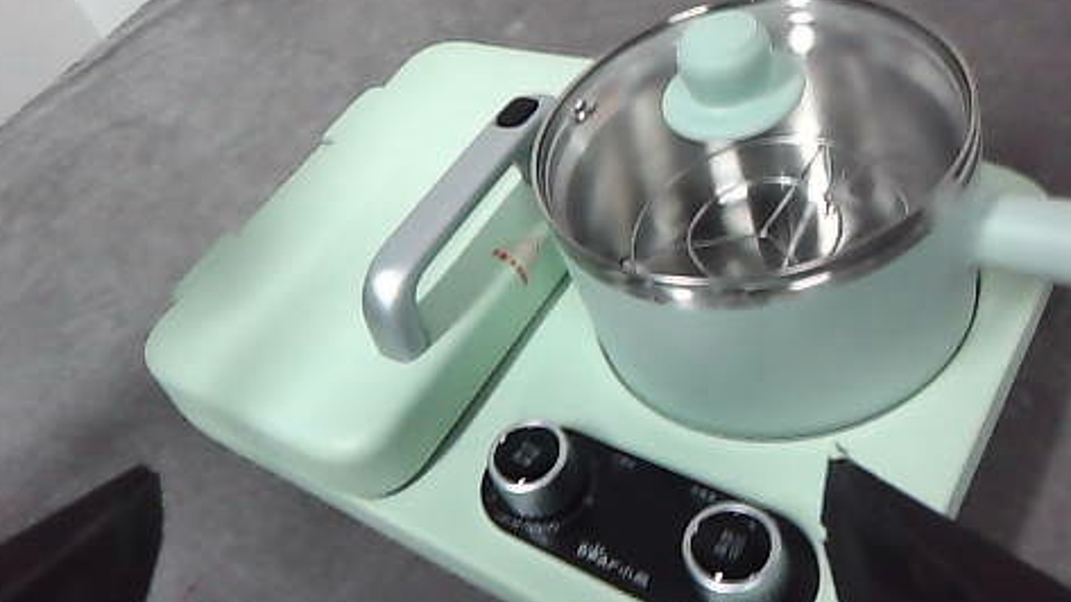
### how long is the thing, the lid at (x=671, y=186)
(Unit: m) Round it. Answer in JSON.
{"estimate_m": 0.15}

